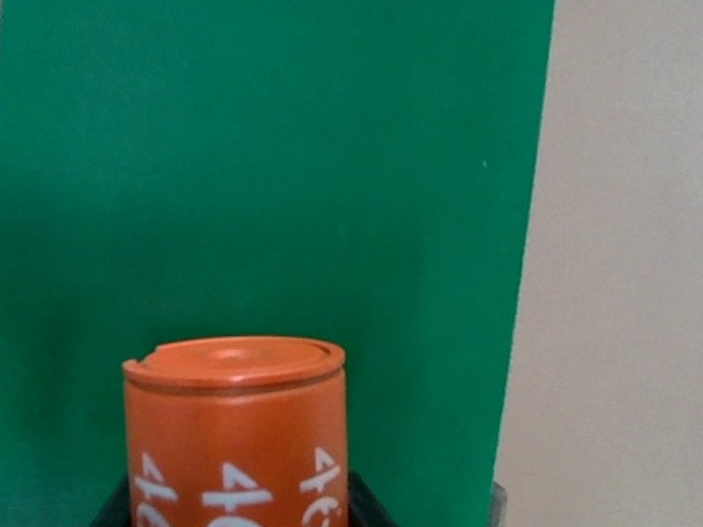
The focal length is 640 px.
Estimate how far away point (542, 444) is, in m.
0.286
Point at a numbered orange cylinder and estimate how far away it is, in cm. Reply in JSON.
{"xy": [237, 440], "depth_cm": 10.9}
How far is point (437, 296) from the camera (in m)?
0.183
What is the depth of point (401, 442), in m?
0.183
